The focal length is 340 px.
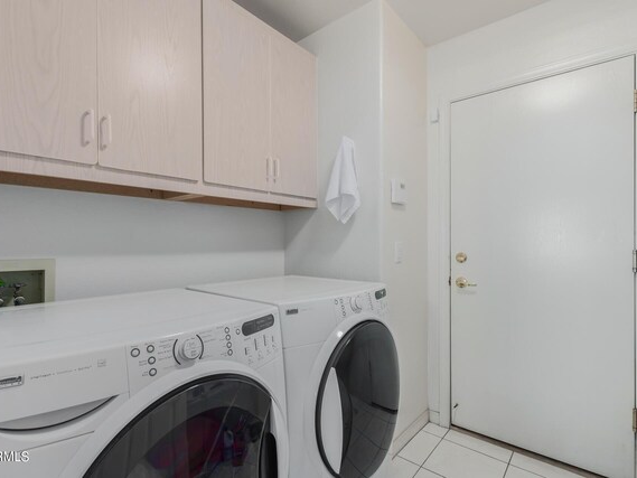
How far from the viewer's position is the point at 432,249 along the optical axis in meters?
2.23

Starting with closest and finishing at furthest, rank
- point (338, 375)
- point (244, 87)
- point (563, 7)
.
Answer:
point (338, 375) < point (244, 87) < point (563, 7)

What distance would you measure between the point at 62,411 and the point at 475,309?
2058mm

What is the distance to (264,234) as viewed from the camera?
2.06 metres

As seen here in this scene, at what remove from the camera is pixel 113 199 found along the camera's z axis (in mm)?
1407

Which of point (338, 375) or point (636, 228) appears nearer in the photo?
point (338, 375)

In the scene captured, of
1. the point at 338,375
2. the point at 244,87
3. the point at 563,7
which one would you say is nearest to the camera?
the point at 338,375

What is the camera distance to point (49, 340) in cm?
66

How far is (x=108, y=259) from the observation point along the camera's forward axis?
1383mm

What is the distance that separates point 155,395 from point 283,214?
5.24 feet

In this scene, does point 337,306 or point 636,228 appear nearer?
point 337,306

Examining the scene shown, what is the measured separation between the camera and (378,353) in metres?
1.37

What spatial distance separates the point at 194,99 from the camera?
134cm

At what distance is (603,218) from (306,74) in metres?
1.72

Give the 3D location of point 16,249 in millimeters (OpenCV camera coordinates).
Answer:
(-1073, 36, 1160)

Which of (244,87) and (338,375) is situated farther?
(244,87)

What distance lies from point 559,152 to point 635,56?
0.50 meters

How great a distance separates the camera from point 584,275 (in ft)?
5.76

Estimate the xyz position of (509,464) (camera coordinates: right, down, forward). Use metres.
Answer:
(1.01, 1.19, 1.81)

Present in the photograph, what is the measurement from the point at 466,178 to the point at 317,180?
93 cm

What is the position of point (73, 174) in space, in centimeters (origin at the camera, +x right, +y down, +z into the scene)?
(-77, -21, 104)

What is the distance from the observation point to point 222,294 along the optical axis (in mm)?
1279

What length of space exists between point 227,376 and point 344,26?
1.91m
